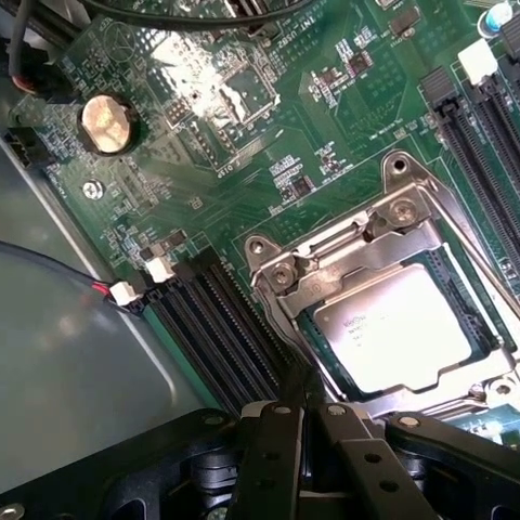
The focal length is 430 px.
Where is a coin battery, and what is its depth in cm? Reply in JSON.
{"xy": [106, 120], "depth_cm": 15.3}
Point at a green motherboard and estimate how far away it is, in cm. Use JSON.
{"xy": [246, 141], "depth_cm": 14.6}
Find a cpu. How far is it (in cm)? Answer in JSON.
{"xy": [399, 325], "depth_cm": 14.4}
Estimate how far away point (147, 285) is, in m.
0.156
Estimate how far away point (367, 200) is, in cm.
14.1
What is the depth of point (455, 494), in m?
0.091
